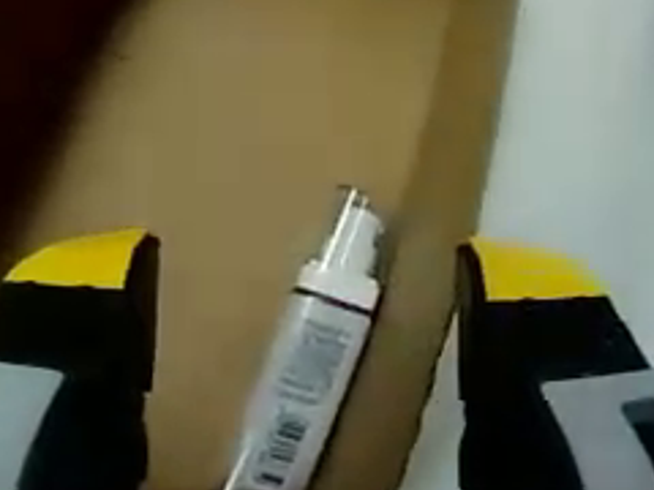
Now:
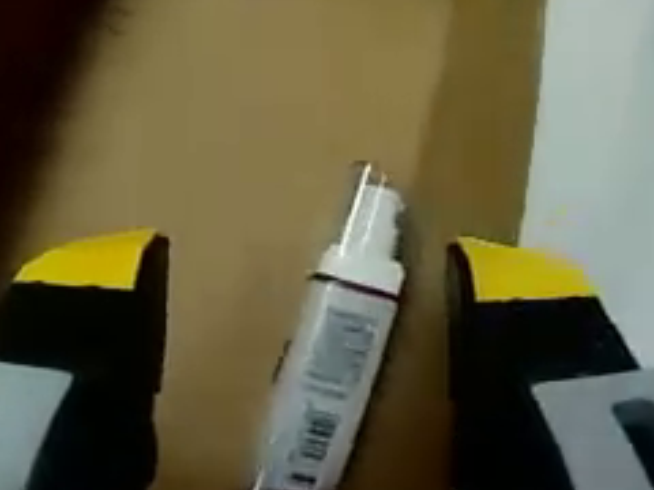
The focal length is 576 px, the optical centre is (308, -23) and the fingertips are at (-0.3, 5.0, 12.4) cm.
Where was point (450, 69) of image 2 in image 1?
[439, 100]
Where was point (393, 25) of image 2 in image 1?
[387, 57]
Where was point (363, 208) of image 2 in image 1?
[346, 229]
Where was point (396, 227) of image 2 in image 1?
[375, 247]
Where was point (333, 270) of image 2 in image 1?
[313, 285]
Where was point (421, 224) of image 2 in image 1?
[398, 246]
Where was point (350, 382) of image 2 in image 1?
[321, 389]
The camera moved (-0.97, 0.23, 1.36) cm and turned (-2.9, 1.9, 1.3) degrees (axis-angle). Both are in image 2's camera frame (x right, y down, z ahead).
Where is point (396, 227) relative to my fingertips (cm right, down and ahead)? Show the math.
Match in image 1: (375, 247)
Lens distortion: large, but it mostly cancels out here
Without the rotation = (375, 247) rotated by (2.9, -1.9, -1.3) degrees = (360, 210)
Parallax in x = 360 - 396 = -36 px
Pixels from centre = 360 - 308 = 52 px
Depth = (focal length * move right - pixels from centre * move ahead) / parallax = (576 * (-0.97) - 52 * 1.36) / (-36) = (-558.72 - 70.72) / (-36) = -629.44 / (-36) = 17.5 cm
Right of the camera: about 2.9 cm
Down from the camera: about 8.2 cm
Offset = (right, down, depth) - fingertips = (2.9, 8.2, 17.5) - (-0.3, 5.0, 12.4) = (3.2, 3.2, 5.1) cm
Would the fingertips close on that exact spot? no
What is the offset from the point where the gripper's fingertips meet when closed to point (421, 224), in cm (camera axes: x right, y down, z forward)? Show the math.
Match in image 1: (398, 246)
Lens distortion: large, but it mostly cancels out here
Without the rotation = (398, 246) rotated by (2.9, -1.9, -1.3) degrees = (382, 208)
Parallax in x = 382 - 421 = -39 px
Pixels from centre = 382 - 308 = 74 px
Depth = (focal length * move right - pixels from centre * move ahead) / parallax = (576 * (-0.97) - 74 * 1.36) / (-39) = (-558.72 - 100.64) / (-39) = -659.36 / (-39) = 16.9 cm
Right of the camera: about 3.6 cm
Down from the camera: about 7.9 cm
Offset = (right, down, depth) - fingertips = (3.6, 7.9, 16.9) - (-0.3, 5.0, 12.4) = (3.9, 2.9, 4.5) cm
Would the fingertips close on that exact spot? no
